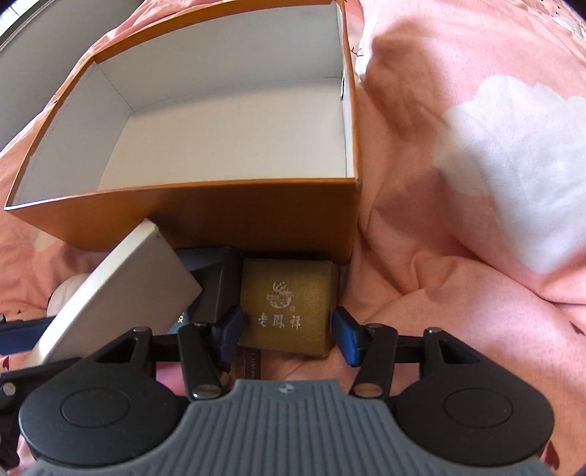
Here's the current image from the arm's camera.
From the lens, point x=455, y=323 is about 133 millimeters away.
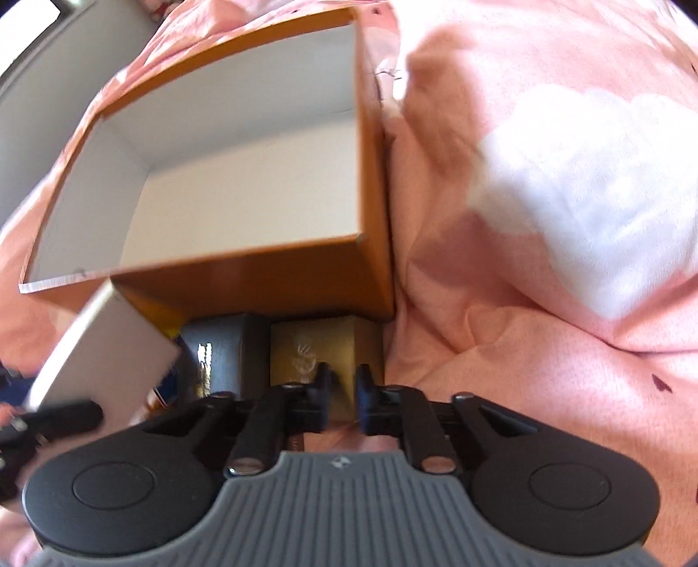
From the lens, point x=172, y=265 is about 126 millimeters away.
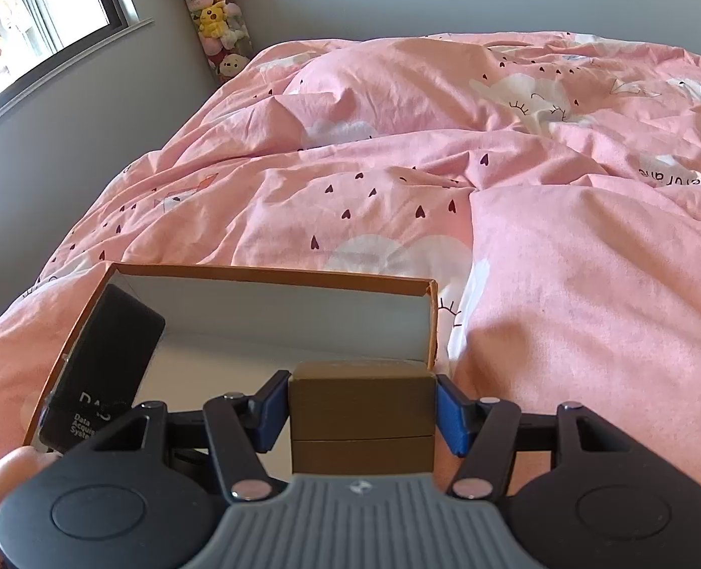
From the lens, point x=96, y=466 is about 53 millimeters away.
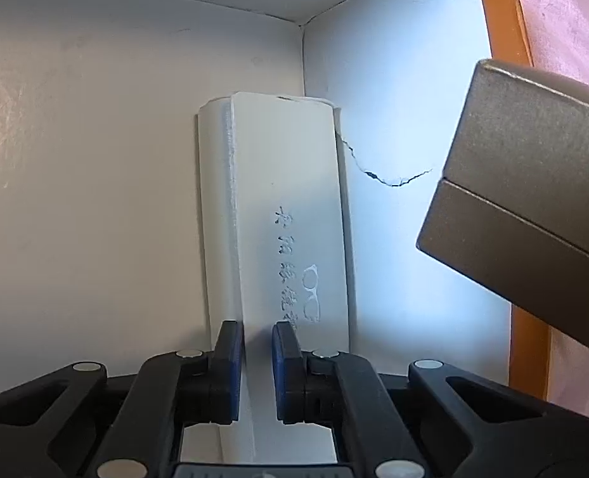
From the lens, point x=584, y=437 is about 61 millimeters away.
